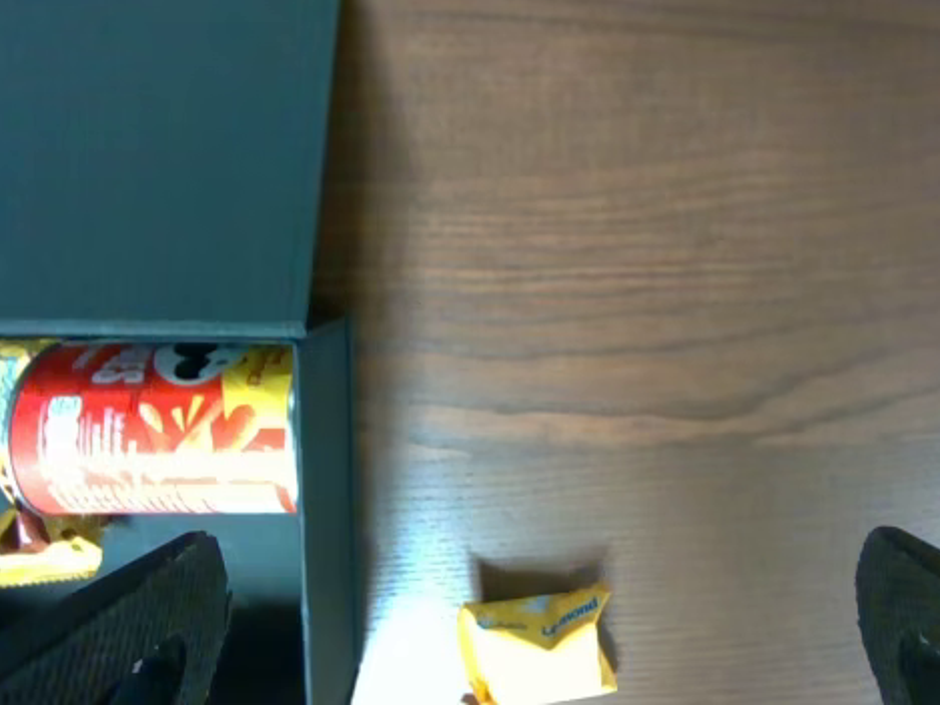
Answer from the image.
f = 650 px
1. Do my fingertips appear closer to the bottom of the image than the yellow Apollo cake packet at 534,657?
No.
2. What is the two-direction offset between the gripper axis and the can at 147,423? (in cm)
Go 13.6 cm left and 5.0 cm down.
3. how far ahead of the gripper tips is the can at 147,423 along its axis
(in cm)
Roughly 12.3 cm ahead of the tips.
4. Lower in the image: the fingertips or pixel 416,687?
Pixel 416,687 is lower in the image.
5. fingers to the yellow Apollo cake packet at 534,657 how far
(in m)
The gap is 0.228 m.
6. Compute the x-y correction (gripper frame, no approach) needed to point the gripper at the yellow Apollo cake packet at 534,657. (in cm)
Go 0.1 cm right and 18.2 cm down.
